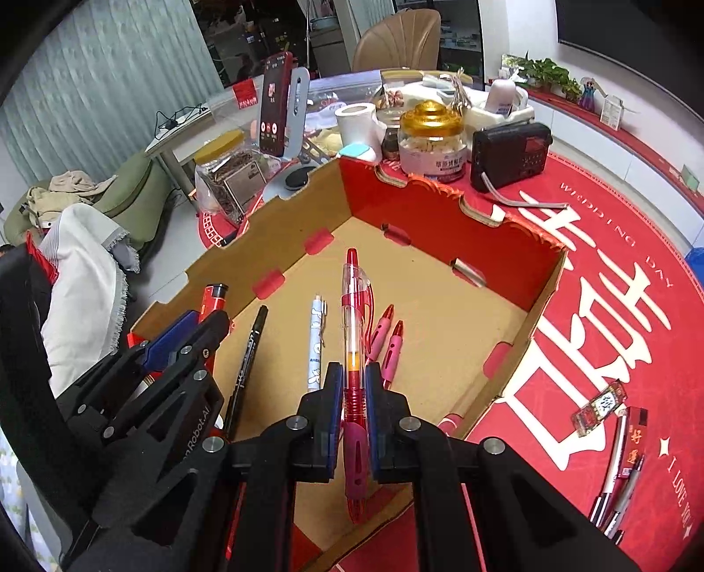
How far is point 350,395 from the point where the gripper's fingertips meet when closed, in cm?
1.8

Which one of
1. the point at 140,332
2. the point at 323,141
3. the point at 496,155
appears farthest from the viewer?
the point at 323,141

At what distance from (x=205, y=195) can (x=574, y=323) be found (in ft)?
2.358

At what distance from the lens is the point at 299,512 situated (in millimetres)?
162

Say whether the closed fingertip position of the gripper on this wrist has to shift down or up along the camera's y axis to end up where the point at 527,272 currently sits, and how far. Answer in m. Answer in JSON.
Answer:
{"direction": "up", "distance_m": 0.060}

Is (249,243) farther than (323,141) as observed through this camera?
No

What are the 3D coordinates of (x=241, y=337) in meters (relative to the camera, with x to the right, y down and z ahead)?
(-0.119, 0.038, 0.266)

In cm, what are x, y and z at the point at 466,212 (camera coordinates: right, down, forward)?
(9.0, -7.2, 19.8)

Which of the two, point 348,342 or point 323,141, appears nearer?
point 348,342

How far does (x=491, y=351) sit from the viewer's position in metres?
0.208

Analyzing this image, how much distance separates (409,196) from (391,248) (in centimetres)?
7.0

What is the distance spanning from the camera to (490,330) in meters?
0.218

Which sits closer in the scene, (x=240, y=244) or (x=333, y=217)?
(x=240, y=244)

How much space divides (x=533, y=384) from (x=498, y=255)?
114mm

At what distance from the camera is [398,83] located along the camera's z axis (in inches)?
17.95

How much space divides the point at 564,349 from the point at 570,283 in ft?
0.272

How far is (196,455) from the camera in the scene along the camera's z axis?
0.057 meters

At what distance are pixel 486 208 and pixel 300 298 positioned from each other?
0.256 meters

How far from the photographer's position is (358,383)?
0.115m

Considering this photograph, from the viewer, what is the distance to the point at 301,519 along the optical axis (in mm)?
159

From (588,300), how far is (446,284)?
166mm

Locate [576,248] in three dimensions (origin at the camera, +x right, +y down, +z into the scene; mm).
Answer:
(272, -64, 246)

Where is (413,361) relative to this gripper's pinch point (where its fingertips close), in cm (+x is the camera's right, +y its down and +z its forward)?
(4.7, 1.4, 8.9)

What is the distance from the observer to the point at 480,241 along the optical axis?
0.682ft

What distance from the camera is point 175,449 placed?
70 millimetres

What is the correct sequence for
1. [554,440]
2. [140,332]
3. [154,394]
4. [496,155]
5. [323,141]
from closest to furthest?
[154,394]
[554,440]
[140,332]
[496,155]
[323,141]

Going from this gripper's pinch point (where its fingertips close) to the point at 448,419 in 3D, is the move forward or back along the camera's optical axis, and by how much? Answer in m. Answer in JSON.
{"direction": "forward", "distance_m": 0.057}
